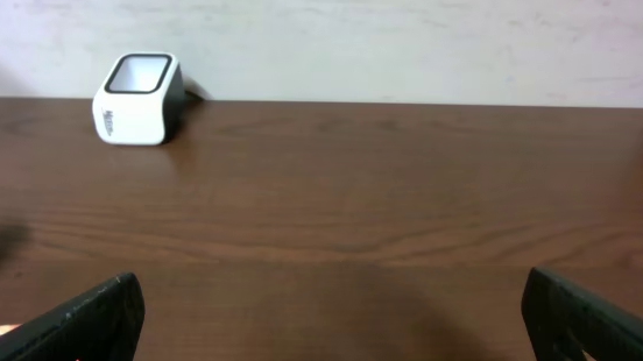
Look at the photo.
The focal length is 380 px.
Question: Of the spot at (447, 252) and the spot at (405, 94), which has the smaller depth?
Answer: The spot at (447, 252)

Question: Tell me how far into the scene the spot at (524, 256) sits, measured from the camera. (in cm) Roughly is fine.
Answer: Roughly 33 cm

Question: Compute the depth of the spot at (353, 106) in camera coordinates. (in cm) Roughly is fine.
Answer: Roughly 58 cm

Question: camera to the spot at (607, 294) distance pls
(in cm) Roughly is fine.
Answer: Roughly 29 cm

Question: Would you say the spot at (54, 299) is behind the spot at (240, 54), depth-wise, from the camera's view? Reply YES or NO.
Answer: NO

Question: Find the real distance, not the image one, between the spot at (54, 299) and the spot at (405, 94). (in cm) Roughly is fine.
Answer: Roughly 50 cm

